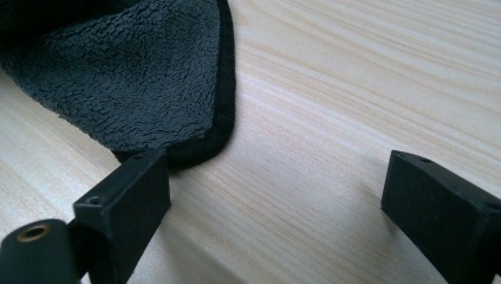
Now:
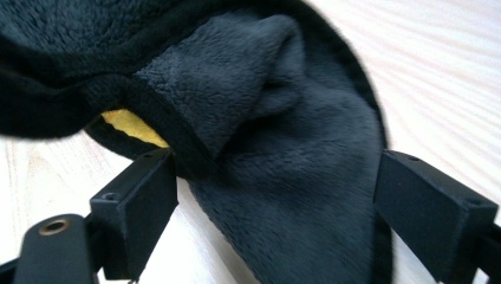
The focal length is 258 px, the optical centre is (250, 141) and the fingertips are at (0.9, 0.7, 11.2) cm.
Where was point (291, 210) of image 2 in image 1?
[133, 80]
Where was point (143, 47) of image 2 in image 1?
out of view
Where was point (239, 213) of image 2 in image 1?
[69, 87]
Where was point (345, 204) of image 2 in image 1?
[189, 66]
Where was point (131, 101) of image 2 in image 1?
out of view
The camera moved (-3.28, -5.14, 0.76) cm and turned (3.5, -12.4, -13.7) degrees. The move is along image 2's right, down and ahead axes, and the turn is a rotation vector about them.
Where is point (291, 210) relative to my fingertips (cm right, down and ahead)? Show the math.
In image 1: (133, 80)
Lens distortion: small
Without the rotation = (133, 80) rotated by (-3.5, 12.4, 13.7) degrees = (210, 82)
Disparity in y = 82 - 210 = -128 px
Pixels from centre = 82 - 141 = -59 px
Depth = (focal length * move down - pixels from centre * move ahead) / disparity = (258 * (-5.14) - (-59) * 0.76) / (-128) = (-1326.12 - (-44.84)) / (-128) = -1281.28 / (-128) = 10.0 cm
Right of the camera = (x - centre x) * depth / focal length = (291 - 250) * 10.0 / 258 = 1.6 cm
Down from the camera = (y - centre y) * depth / focal length = (210 - 141) * 10.0 / 258 = 2.7 cm
Offset = (right, down, depth) - fingertips = (1.6, 2.7, 10.0) - (0.9, 0.7, 11.2) = (0.7, 2.0, -1.2) cm
Is that point where the fingertips would close? maybe
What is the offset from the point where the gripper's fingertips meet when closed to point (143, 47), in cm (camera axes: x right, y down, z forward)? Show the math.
In image 1: out of view, so can't triangulate
Depth by eye: about 8.1 cm
Right of the camera = (x - centre x) * depth / focal length = (143 - 250) * 8.1 / 258 = -3.4 cm
Down from the camera = (y - centre y) * depth / focal length = (47 - 141) * 8.1 / 258 = -3.0 cm
Offset = (right, down, depth) - fingertips = (-3.4, -3.0, 8.1) - (0.9, 0.7, 11.2) = (-4.3, -3.7, -3.1) cm
Is that point where the fingertips would close? no
